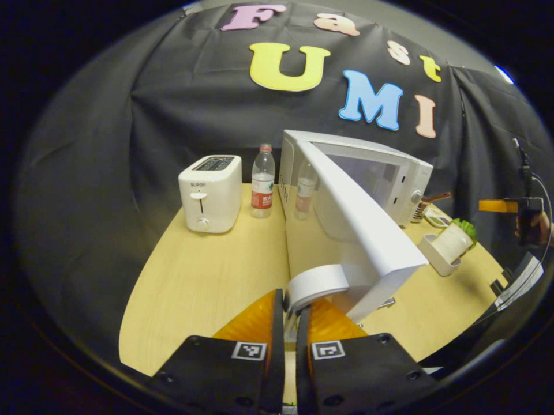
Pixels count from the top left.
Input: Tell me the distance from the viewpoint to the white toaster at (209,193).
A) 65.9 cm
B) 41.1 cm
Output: B
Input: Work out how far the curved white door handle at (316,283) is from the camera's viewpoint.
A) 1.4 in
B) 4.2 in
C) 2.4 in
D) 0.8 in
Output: B
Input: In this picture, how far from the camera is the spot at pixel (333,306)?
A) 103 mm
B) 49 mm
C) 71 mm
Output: A
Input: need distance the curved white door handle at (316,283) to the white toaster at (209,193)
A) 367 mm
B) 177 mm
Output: A
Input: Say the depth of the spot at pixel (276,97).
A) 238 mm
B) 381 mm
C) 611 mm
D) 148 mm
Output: C
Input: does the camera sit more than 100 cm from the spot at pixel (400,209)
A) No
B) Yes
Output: A
